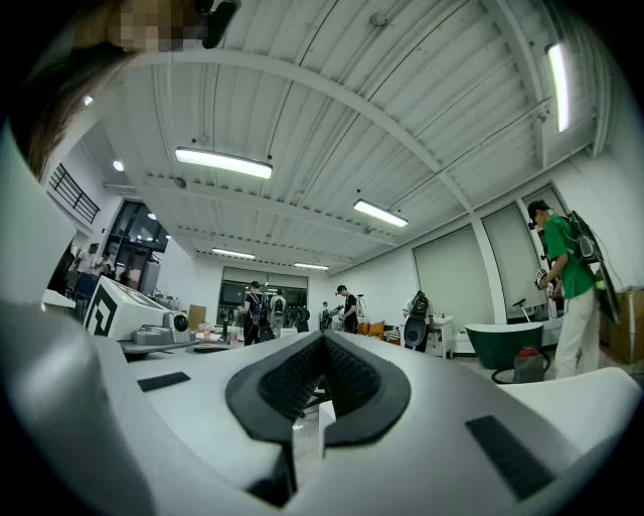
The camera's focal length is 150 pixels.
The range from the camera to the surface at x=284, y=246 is 4415 mm.
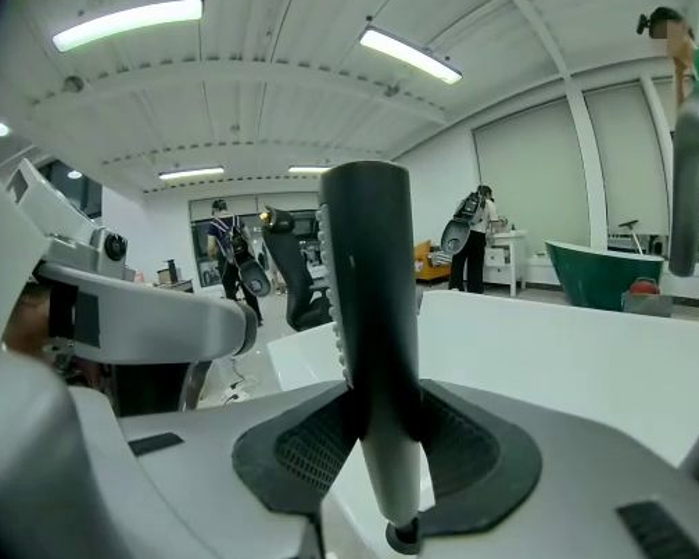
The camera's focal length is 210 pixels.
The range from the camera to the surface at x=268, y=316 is 3136 mm.
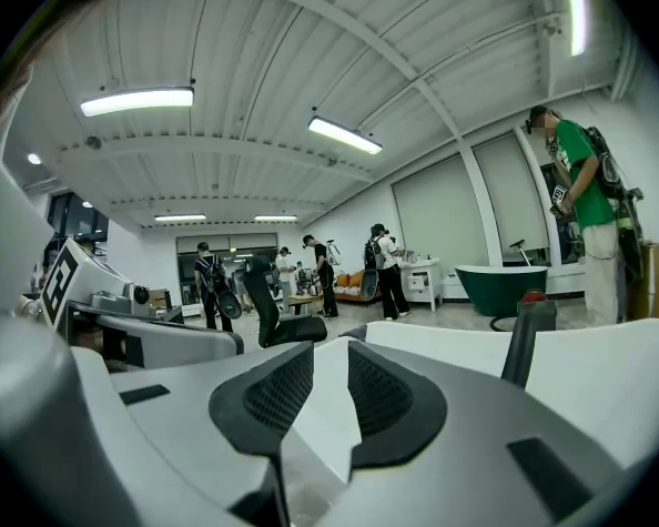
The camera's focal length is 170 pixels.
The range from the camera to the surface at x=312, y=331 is 1319 mm.
